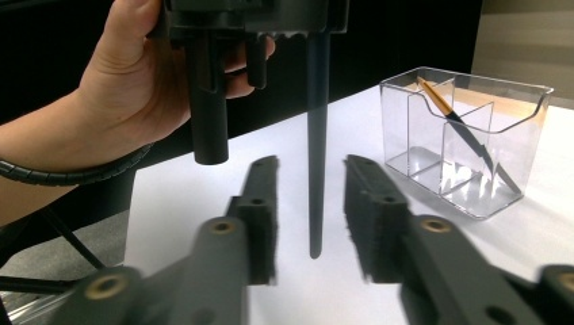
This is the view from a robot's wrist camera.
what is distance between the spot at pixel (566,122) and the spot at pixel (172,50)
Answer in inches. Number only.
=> 18.8
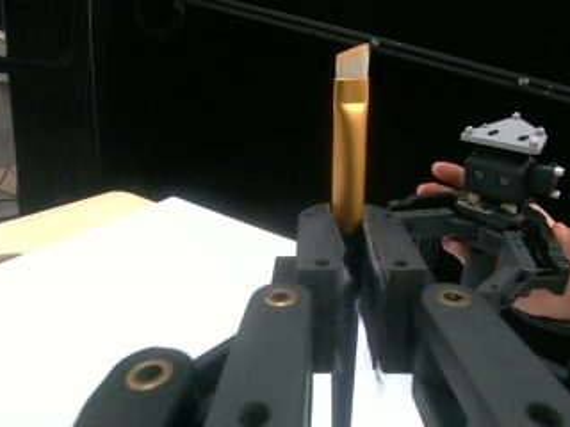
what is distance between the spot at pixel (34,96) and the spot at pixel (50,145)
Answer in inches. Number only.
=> 6.5
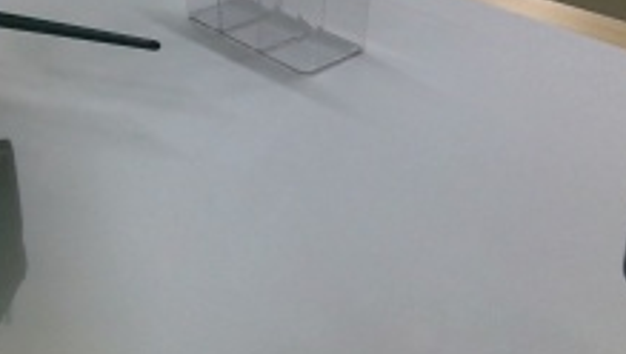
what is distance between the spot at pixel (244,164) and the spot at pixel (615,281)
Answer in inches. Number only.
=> 6.6
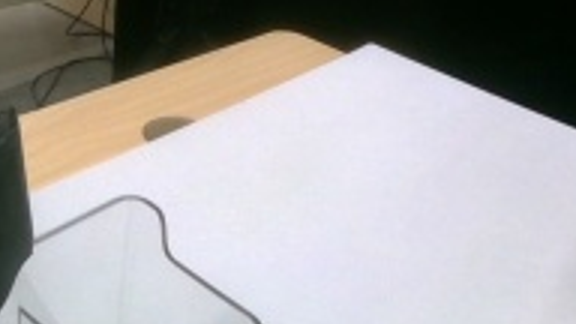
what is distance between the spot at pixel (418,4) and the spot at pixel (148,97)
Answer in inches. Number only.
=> 35.5
